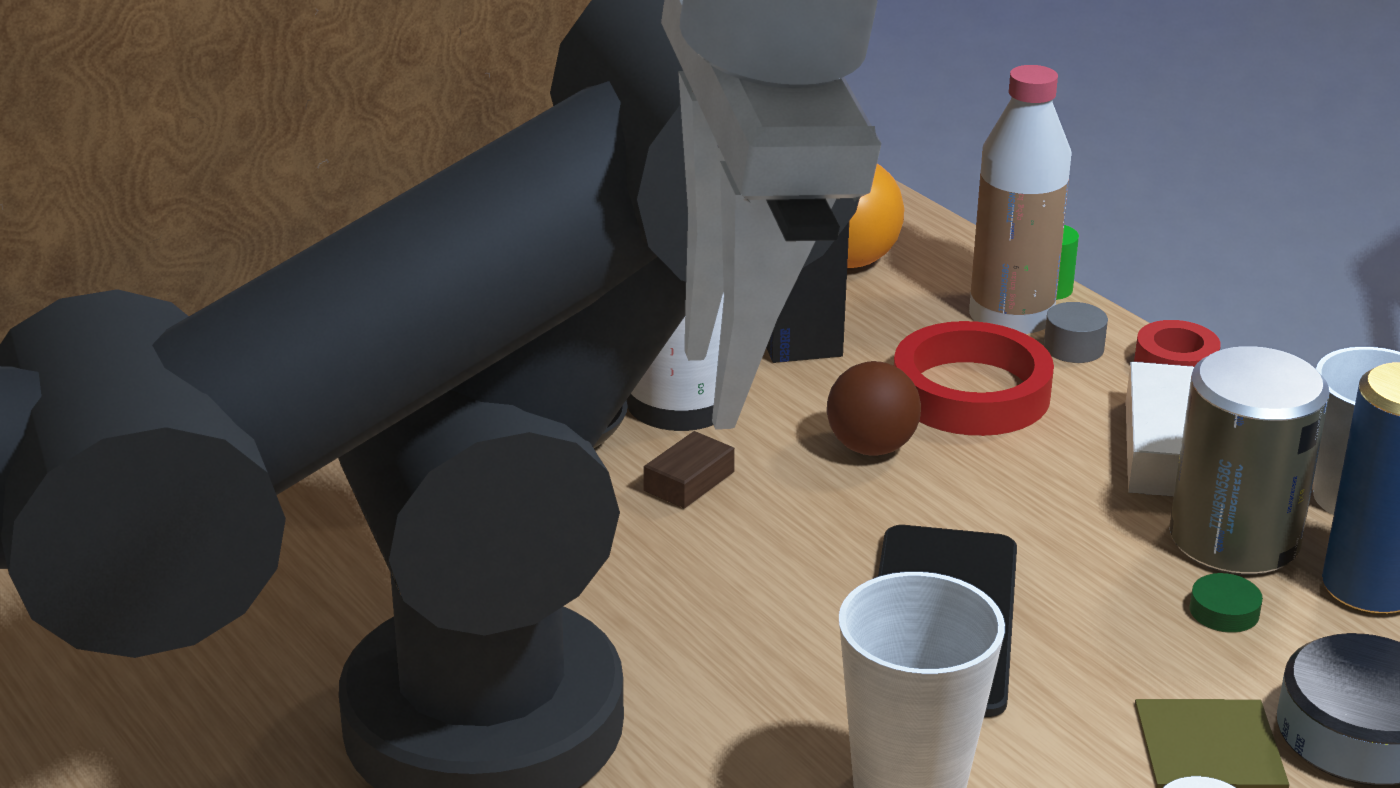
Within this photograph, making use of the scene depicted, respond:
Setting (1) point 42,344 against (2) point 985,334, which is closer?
(1) point 42,344

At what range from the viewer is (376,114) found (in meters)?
1.562

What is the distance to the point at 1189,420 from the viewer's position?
47.98 inches

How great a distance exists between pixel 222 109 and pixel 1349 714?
0.833 meters

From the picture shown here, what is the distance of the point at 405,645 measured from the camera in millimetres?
1066

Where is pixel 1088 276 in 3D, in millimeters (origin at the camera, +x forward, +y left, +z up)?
(2860, -503, 152)

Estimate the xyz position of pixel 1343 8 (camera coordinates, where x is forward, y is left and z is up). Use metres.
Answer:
(3.650, -1.063, 0.637)

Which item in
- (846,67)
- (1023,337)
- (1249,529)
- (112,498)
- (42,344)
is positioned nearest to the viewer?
(846,67)

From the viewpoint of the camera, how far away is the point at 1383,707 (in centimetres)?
108.7

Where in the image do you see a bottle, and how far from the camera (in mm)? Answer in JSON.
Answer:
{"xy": [1021, 207], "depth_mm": 1416}

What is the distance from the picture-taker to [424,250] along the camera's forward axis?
0.921 metres

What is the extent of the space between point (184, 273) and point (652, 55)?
0.667 metres

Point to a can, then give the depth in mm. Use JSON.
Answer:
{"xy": [1248, 459], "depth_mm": 1195}

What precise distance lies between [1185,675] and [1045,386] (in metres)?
0.258

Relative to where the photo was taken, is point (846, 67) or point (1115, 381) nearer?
point (846, 67)

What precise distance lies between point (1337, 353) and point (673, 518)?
39.8cm

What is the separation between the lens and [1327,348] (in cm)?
270.8

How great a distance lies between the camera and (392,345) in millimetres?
915

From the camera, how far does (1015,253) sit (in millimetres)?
1434
